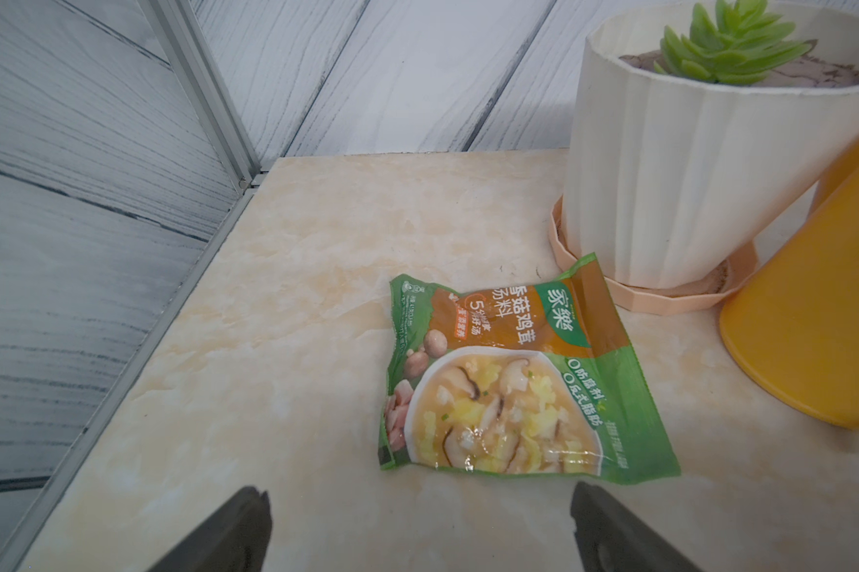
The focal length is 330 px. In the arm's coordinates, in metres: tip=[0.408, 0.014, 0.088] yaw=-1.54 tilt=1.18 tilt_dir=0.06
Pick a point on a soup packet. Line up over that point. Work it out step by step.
Soup packet: pixel (513, 374)
Where the gripper would land: (421, 540)
Gap right in the picture ~ 0.054 m
Gap up in the picture ~ 0.071 m
Picture right, in the arm's axes = (cos(yaw), sin(yaw)) = (cos(-1.54), sin(-1.54)) = (0.031, -1.000)
Picture up, in the arm's axes = (-sin(yaw), cos(yaw)) = (1.000, 0.031)
Move = gap right * picture right + gap up * picture up = 0.054 * (0.031, -1.000) + 0.071 * (1.000, 0.031) = (0.073, -0.052) m
New position = tip + move = (0.408, 0.014) + (0.073, -0.052) = (0.481, -0.038) m
Distance to move = sqrt(0.073**2 + (-0.052)**2) = 0.090 m
Already lined up (within 0.02 m)? 0.090 >= 0.02, so no
